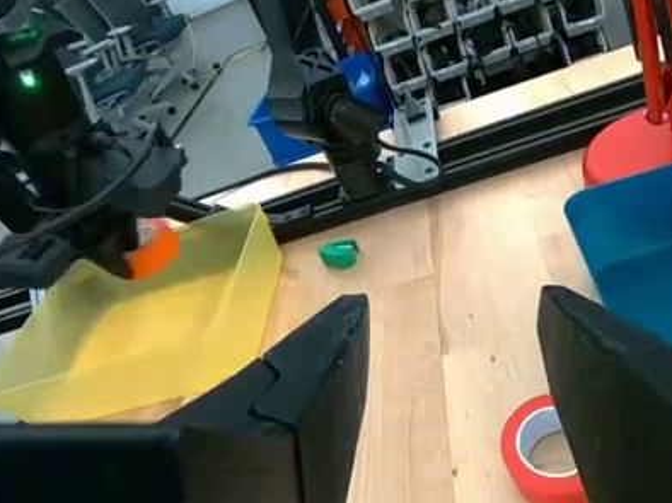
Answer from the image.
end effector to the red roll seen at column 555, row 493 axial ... 0.121 m
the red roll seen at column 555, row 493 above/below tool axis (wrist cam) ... 0.181 m down
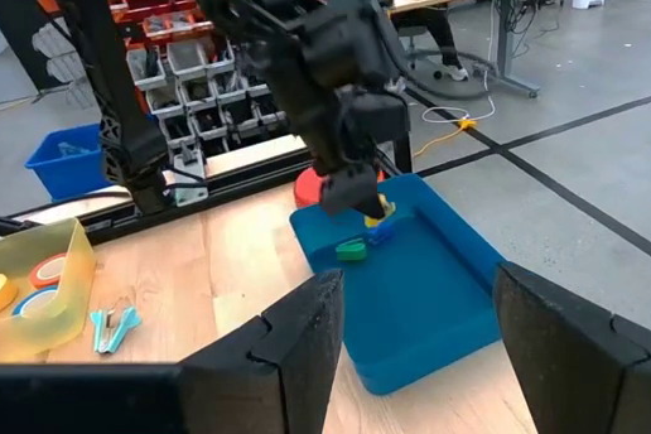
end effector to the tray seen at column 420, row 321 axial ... 0.286 m
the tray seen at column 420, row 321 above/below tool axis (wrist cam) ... 0.221 m down
